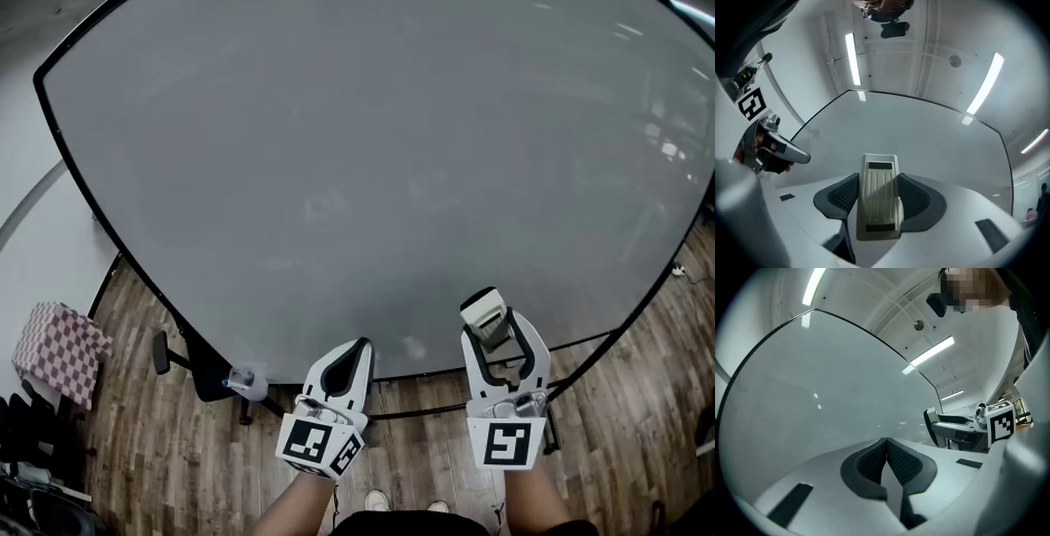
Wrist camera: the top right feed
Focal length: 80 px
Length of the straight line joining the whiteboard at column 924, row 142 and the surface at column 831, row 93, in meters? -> My estimate is 3.237 meters.
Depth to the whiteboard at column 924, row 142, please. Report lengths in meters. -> 0.242 meters from the camera.
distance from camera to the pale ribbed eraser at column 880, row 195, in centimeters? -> Estimated at 7.9 centimeters.
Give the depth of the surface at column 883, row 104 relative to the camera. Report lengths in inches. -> Around 15.5 inches.
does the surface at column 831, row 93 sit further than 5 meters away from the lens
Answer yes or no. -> no
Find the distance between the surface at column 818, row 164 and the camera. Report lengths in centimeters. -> About 21.5 centimeters from the camera.
